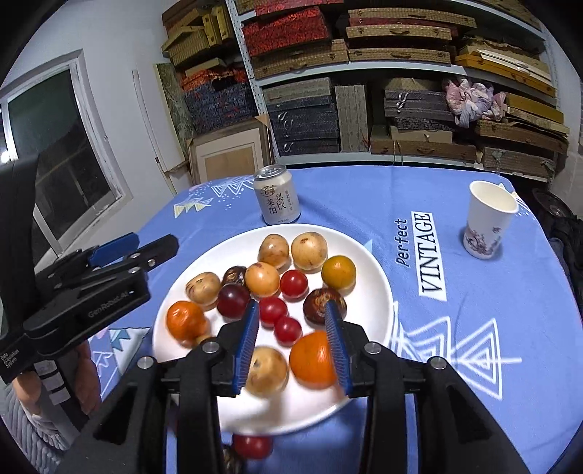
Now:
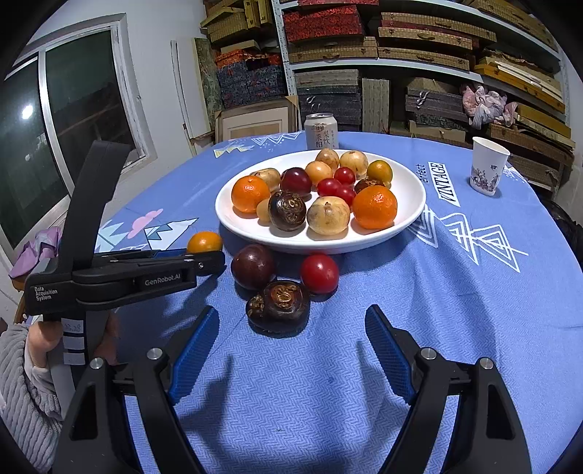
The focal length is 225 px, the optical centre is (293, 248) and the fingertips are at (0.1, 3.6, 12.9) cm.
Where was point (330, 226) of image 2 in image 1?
[264, 394]
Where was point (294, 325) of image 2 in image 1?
out of view
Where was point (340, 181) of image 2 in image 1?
[286, 295]
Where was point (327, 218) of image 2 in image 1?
[256, 389]
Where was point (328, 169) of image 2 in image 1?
[272, 273]
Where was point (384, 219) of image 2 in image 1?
[330, 382]
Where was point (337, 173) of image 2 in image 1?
[284, 279]
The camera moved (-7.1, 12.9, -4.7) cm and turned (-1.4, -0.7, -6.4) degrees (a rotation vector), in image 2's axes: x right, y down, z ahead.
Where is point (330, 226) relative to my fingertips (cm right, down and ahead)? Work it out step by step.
In image 1: (264, 394)
Lens distortion: too large to triangulate
Depth ≈ 20.3 cm
Right of the camera = (x - centre x) · depth / focal length = (330 - 293) · 20.3 / 225 = 3.3 cm
Down from the camera = (y - centre y) · depth / focal length = (226 - 248) · 20.3 / 225 = -2.0 cm
Offset = (right, down, depth) - fingertips = (3.3, -2.0, 20.3) - (0.1, 3.6, 12.9) = (3.2, -5.6, 7.4) cm
Between the fingers? no
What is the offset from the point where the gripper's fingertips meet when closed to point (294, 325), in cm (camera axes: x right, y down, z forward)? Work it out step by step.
In image 1: out of view, so can't triangulate
Depth ≈ 15.0 cm
Right of the camera ≈ 0.1 cm
Down from the camera ≈ 5.3 cm
Offset = (right, down, depth) - fingertips = (0.1, 5.3, 15.0) - (0.1, 3.6, 12.9) = (0.0, 1.7, 2.1) cm
Between the fingers? no
